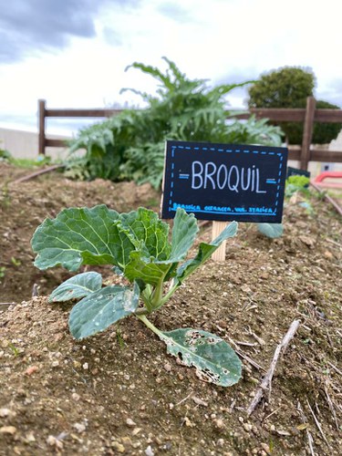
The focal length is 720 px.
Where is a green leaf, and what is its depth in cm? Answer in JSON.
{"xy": [81, 239], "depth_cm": 73.2}
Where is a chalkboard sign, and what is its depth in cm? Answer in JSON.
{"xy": [224, 181], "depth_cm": 95.7}
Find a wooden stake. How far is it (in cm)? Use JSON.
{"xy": [214, 234], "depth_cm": 97.1}
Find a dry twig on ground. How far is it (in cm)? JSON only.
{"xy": [273, 367], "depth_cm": 74.2}
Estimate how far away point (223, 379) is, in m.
0.695
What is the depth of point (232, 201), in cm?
96.2
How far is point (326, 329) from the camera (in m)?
0.850
